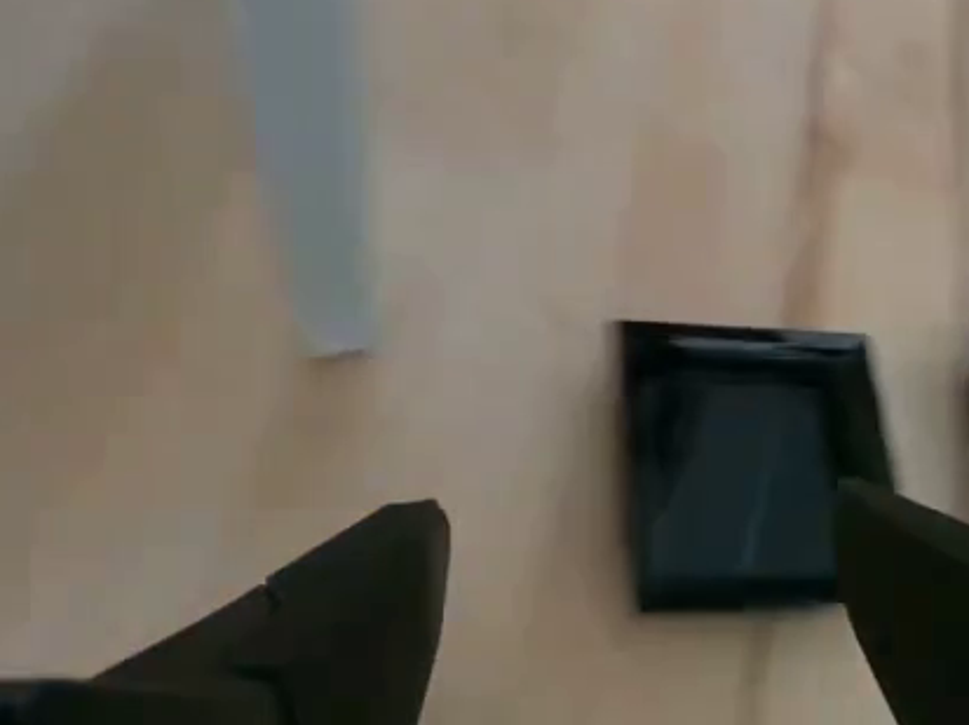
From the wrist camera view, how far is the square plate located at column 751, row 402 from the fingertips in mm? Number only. 76
